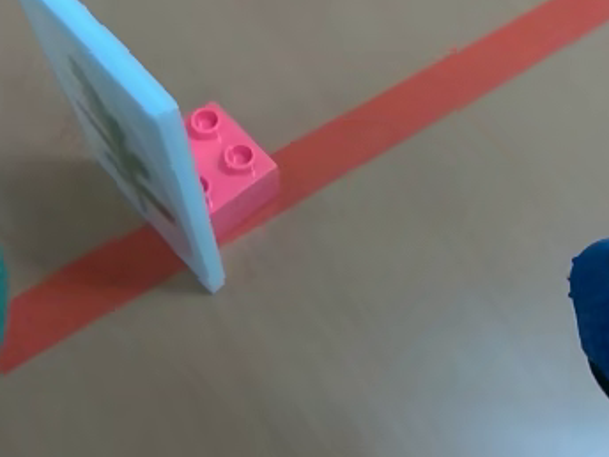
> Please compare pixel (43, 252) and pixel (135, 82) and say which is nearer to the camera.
pixel (135, 82)
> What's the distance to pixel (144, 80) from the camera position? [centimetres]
13.0 cm
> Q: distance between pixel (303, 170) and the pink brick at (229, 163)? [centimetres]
3.3 cm
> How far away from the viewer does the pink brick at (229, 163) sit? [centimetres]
21.0 cm
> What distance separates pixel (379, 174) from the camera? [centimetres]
23.5 cm
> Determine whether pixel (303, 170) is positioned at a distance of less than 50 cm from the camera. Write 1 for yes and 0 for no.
1
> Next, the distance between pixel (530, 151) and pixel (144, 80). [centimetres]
15.4 cm
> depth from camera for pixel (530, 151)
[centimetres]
23.9 cm
